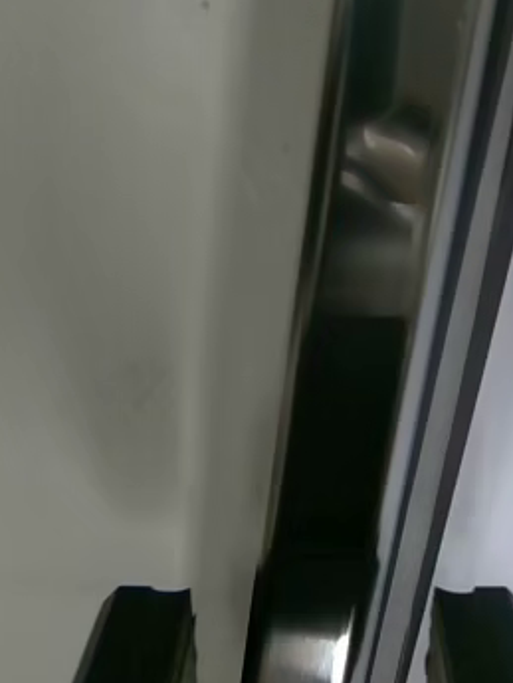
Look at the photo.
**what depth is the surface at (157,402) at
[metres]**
0.112 m

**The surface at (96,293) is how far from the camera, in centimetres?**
10.5 cm

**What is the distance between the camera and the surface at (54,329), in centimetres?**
10.8 cm

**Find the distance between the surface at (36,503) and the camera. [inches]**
4.8 in

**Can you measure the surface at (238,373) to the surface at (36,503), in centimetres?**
3.8 cm

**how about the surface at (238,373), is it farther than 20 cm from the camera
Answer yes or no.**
No

